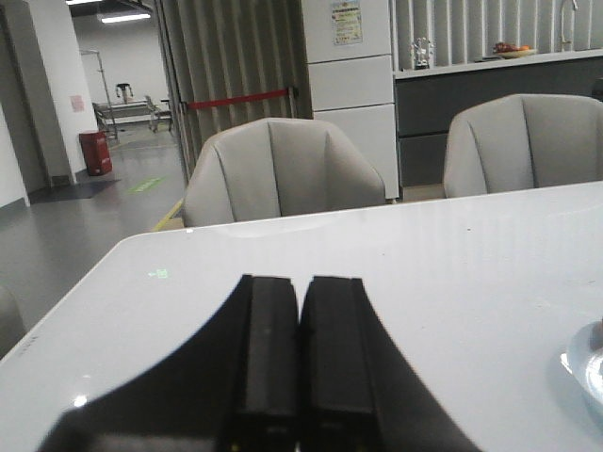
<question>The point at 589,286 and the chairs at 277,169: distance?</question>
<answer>around 804 millimeters</answer>
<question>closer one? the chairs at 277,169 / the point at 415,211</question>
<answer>the point at 415,211</answer>
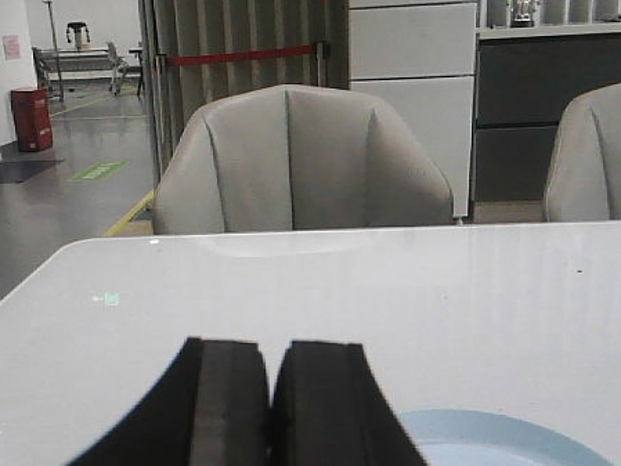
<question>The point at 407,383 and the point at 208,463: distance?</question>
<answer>around 466 millimeters</answer>
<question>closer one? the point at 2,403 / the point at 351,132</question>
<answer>the point at 2,403</answer>
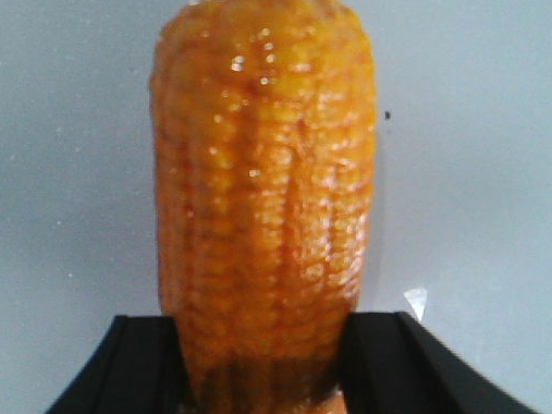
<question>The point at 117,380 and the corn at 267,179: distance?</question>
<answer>around 42 millimeters</answer>
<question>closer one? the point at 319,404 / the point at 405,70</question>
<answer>the point at 319,404</answer>
